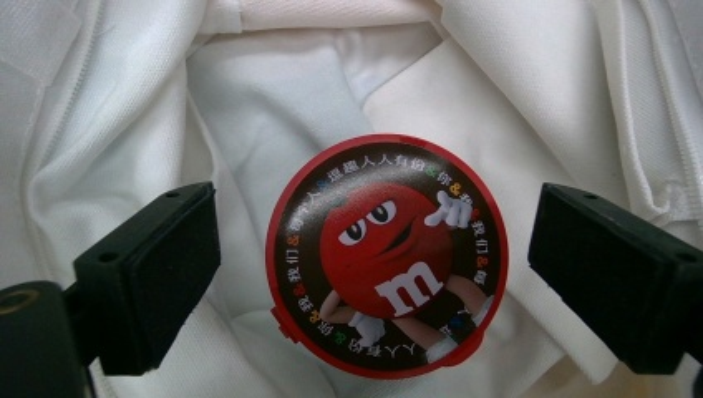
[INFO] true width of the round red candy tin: 6 cm
